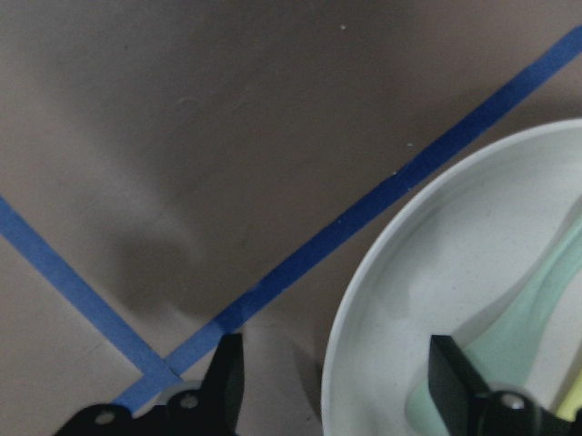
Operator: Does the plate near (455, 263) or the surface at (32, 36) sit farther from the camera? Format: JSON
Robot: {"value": "plate near (455, 263)"}
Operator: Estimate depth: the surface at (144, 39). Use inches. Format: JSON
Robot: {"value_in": 5.8}
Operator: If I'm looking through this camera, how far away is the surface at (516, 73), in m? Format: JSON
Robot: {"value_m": 0.171}
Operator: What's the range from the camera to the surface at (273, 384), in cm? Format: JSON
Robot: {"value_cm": 17.7}
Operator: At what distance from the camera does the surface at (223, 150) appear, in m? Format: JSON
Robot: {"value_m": 0.158}
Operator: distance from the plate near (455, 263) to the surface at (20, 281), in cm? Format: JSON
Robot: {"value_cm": 16.9}
